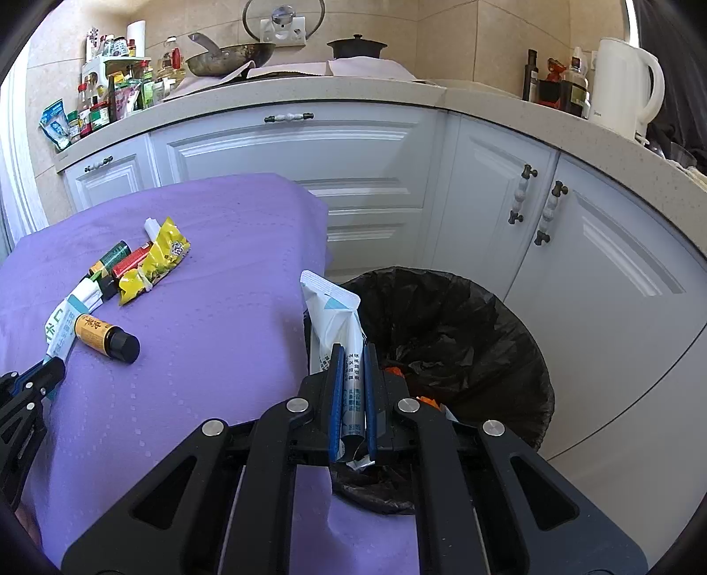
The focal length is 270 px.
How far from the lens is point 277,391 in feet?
0.44

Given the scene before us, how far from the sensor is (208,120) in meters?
0.51

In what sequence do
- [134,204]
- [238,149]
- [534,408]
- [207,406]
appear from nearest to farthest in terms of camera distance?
[207,406]
[534,408]
[134,204]
[238,149]

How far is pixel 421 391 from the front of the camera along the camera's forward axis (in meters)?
0.32

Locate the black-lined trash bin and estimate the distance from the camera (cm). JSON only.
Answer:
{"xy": [486, 336], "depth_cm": 29.4}

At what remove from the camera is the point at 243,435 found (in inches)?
2.76

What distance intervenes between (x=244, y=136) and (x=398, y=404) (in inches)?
27.35

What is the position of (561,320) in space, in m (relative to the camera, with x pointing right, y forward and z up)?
(0.346, 0.356, -0.058)

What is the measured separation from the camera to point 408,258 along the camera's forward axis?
914 millimetres

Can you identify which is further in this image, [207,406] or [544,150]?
[544,150]

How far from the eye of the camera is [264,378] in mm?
139

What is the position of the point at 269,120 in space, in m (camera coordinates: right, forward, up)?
(-0.198, 0.533, 0.386)

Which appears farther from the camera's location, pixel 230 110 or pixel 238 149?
pixel 238 149

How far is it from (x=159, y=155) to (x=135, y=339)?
0.66m

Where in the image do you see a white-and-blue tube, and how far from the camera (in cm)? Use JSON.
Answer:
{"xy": [332, 323], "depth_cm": 13.2}

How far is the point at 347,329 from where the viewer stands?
5.02 inches

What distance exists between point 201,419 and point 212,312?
81 mm

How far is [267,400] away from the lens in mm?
128

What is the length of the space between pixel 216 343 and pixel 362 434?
0.374ft
